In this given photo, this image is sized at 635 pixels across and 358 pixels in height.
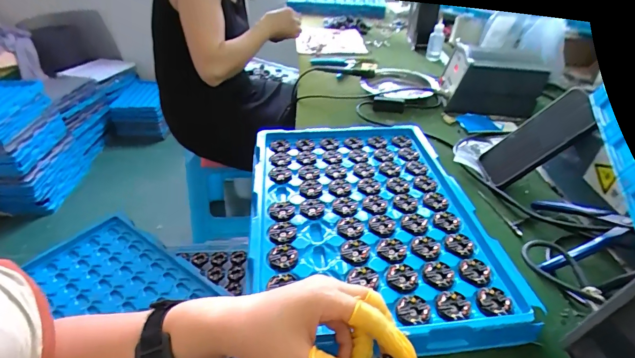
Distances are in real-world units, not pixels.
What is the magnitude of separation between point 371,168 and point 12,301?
41.7 centimetres

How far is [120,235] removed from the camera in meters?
0.762

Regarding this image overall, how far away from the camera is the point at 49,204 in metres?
1.706

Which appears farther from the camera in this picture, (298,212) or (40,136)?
(40,136)

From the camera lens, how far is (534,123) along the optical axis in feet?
1.689

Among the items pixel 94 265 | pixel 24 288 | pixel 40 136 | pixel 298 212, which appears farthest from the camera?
pixel 40 136

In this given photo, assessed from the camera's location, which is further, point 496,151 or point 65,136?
point 65,136

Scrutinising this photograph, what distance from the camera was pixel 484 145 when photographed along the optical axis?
594 mm

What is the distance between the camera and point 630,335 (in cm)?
22.8

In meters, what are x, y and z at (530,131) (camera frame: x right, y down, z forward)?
(0.303, -0.068, 0.512)

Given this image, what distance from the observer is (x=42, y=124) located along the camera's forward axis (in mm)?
1708

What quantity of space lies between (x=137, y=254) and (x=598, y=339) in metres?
0.719

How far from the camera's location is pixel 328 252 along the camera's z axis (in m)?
0.401

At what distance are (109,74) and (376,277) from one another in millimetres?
2574

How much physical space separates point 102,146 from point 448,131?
224.9 centimetres

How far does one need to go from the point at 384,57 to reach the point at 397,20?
0.349m

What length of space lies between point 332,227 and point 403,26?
1.104 metres

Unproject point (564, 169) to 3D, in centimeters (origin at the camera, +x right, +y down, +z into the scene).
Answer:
(36.6, -1.4, 53.3)

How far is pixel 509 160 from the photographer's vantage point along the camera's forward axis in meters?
0.514

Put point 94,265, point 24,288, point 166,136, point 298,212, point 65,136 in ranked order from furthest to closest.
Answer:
point 166,136, point 65,136, point 94,265, point 298,212, point 24,288

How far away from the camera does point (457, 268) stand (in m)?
0.379

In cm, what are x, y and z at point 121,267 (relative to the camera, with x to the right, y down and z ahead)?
(-37.4, 16.8, 68.7)

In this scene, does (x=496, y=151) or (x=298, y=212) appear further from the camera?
(x=496, y=151)
